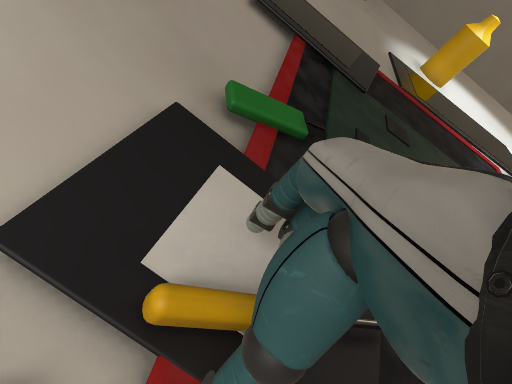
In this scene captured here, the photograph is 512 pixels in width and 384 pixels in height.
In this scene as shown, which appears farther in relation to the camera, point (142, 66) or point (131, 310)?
point (142, 66)

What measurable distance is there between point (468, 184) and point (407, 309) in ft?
0.09

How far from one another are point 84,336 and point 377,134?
459mm

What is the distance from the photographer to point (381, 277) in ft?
0.22

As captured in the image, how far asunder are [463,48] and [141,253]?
112.4 centimetres

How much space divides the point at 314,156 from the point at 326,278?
2.12 inches

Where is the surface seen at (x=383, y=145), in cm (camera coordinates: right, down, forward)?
(18.8, -6.9, 49.0)

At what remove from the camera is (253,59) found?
451 millimetres

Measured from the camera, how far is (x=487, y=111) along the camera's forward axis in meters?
1.33

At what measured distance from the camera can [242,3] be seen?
0.55 meters

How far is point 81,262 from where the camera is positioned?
0.17 metres

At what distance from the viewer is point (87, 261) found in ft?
0.58

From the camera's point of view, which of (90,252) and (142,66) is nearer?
(90,252)

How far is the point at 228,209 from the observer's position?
250 mm

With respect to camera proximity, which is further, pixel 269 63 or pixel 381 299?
pixel 269 63

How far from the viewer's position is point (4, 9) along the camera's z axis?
0.859 ft

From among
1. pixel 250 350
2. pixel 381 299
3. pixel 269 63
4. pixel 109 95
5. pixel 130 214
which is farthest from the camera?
pixel 269 63

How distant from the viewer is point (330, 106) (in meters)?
0.47

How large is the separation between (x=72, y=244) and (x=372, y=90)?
60.1 centimetres

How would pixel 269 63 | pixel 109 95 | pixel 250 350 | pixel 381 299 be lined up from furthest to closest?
pixel 269 63 > pixel 109 95 > pixel 250 350 > pixel 381 299

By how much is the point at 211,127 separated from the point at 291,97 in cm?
15.5

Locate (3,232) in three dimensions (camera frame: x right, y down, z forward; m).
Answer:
(-0.124, 0.020, 0.162)

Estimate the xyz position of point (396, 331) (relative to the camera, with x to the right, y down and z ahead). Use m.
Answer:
(0.029, 0.028, 0.067)
